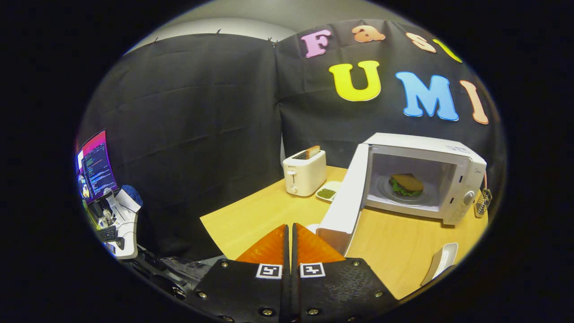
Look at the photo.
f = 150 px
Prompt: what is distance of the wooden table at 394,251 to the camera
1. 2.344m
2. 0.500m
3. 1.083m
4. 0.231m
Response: 4

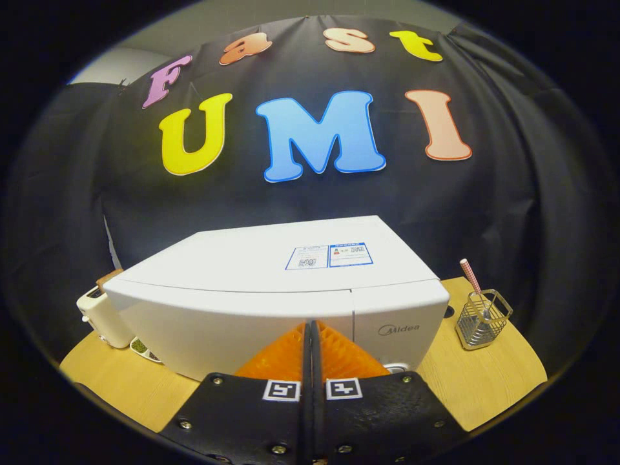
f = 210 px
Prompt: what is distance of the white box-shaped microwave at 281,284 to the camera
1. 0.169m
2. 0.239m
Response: 1

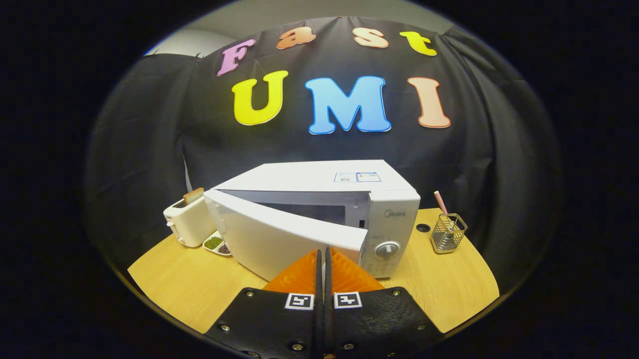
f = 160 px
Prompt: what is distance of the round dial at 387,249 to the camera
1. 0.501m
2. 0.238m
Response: 2

